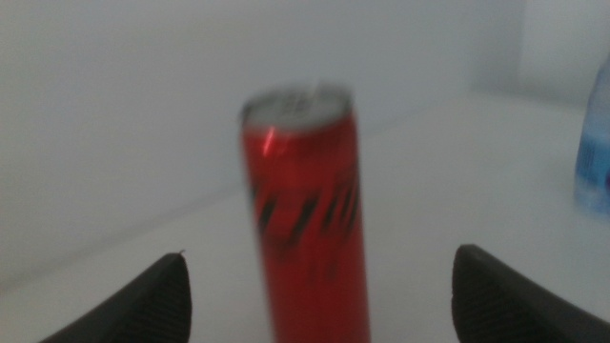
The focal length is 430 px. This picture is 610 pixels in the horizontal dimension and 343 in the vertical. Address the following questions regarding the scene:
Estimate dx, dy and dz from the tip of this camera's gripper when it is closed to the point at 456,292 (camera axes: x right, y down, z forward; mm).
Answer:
(35, 3, -4)

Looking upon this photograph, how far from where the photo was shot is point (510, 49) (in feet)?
2.389

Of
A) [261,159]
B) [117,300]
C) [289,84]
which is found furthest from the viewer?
[289,84]

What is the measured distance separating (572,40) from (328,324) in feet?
2.248

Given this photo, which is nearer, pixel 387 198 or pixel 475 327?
pixel 475 327

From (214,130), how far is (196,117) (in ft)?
0.078

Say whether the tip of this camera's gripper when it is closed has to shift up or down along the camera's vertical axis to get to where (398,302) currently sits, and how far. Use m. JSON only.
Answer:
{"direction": "down", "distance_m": 0.057}

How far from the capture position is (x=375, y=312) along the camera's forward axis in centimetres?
28.2

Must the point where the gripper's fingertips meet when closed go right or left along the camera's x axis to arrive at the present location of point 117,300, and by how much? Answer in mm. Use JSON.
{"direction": "left", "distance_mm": 43}

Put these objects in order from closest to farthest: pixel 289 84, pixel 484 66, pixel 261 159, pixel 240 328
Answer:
1. pixel 261 159
2. pixel 240 328
3. pixel 289 84
4. pixel 484 66

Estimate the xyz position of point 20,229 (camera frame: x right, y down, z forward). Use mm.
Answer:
(-239, 46, 357)

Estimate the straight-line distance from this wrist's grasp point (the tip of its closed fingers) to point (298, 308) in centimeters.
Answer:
11.2

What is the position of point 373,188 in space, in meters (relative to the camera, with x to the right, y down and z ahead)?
(0.063, 0.014, 0.426)

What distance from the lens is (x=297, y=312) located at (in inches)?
8.80

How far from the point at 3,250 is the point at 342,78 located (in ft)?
1.246

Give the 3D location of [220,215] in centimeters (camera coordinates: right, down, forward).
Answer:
(-8.5, 4.0, 40.9)

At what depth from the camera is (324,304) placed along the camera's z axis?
222 mm

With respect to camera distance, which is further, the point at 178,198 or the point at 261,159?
the point at 178,198

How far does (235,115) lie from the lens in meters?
0.447

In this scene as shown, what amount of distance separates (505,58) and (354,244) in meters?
0.631

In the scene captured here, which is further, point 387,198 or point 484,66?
point 484,66

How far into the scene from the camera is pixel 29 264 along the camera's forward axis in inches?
14.51

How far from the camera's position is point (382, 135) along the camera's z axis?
542 millimetres

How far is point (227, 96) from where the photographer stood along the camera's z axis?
1.427 ft

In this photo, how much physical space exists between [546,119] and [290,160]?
0.461m

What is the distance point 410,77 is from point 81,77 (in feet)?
1.344

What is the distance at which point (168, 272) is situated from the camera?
10.2 cm
